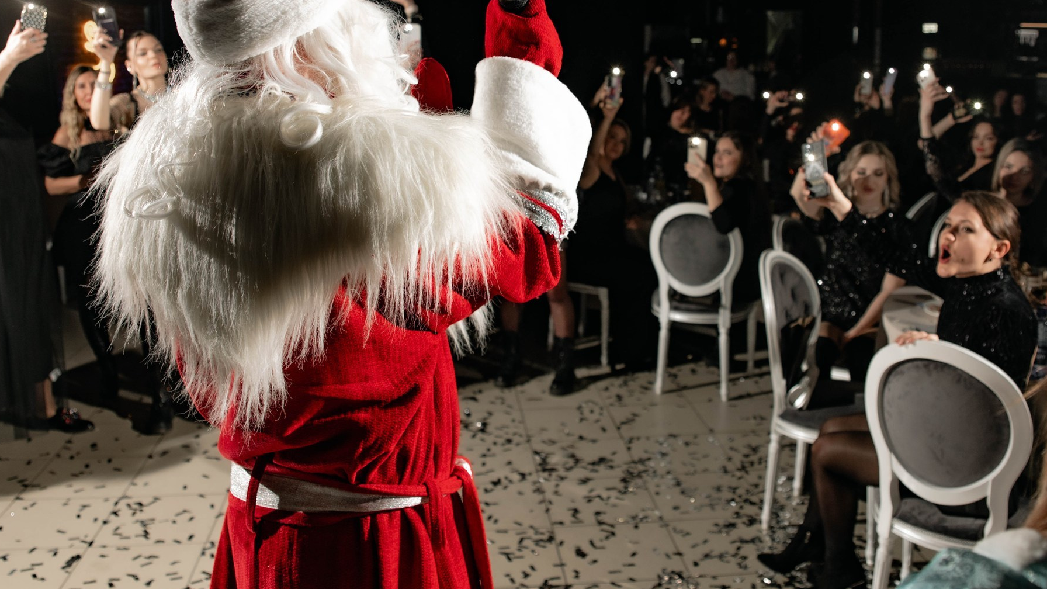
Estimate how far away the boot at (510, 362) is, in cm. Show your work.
Edges: (513, 331), (507, 387)
Actual size: about 29.6 cm
Size in pixels = sqrt((513 - 507)^2 + (387 - 331)^2) = 56 px
Focal length: about 1000 px
Depth = focal length * actual size / size in pixels = 1000 * 29.6 / 56 = 528.6 cm
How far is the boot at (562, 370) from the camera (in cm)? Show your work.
Edges: (569, 337), (562, 395)
Actual size: about 30.0 cm
Size in pixels = sqrt((569 - 562)^2 + (395 - 337)^2) = 58 px
Depth = focal length * actual size / size in pixels = 1000 * 30.0 / 58 = 517.2 cm
